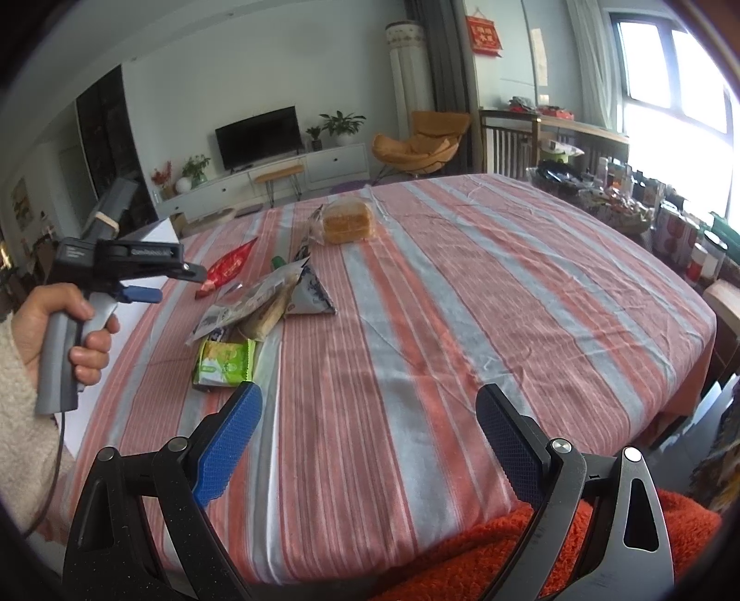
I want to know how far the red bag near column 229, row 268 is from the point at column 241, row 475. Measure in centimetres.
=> 29.7cm.
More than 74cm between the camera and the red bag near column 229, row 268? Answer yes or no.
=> No.
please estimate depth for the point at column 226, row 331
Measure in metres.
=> 0.268m.
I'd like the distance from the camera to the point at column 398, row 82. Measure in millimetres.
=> 2051mm.
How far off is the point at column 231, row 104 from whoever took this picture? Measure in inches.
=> 80.5in.
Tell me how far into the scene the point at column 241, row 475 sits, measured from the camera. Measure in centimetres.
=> 15.7cm.
